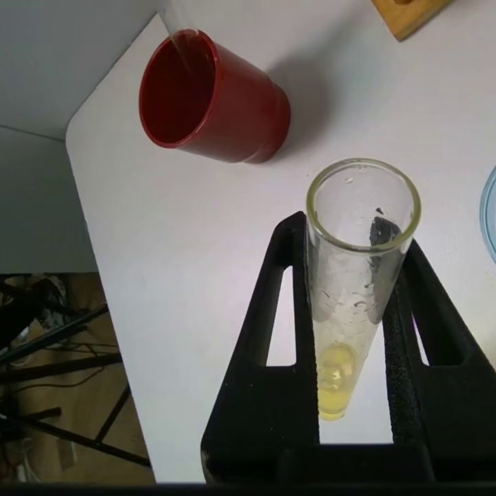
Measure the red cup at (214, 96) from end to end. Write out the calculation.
Physical span ≈ 11.2 cm
Opposite edges: (142, 80), (289, 114)
Apparent span = sqrt((289 - 142)^2 + (114 - 80)^2) = 151 px
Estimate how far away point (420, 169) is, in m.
0.301
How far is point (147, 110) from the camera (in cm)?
32.5
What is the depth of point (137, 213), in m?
0.468
